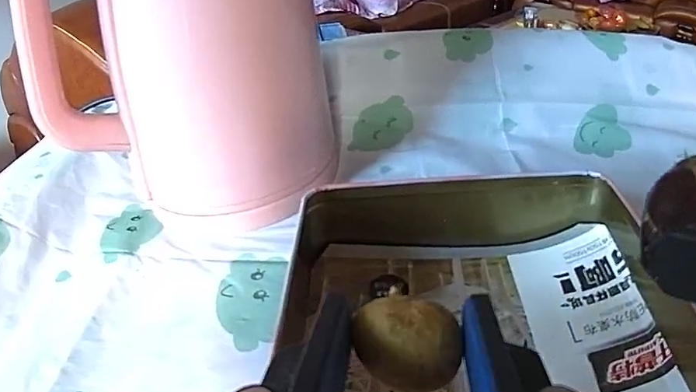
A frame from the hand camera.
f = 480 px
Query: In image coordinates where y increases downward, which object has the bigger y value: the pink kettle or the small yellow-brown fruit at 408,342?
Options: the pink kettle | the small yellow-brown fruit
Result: the small yellow-brown fruit
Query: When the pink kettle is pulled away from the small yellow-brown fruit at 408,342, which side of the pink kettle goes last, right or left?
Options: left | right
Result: right
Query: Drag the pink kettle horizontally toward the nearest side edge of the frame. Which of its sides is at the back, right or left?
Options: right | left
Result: right
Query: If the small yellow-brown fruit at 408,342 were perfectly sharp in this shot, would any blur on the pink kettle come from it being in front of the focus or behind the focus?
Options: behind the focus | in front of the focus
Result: behind the focus
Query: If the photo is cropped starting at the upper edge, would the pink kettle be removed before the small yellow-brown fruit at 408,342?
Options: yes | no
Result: yes
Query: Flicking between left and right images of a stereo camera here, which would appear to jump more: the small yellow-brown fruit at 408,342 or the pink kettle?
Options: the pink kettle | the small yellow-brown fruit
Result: the small yellow-brown fruit
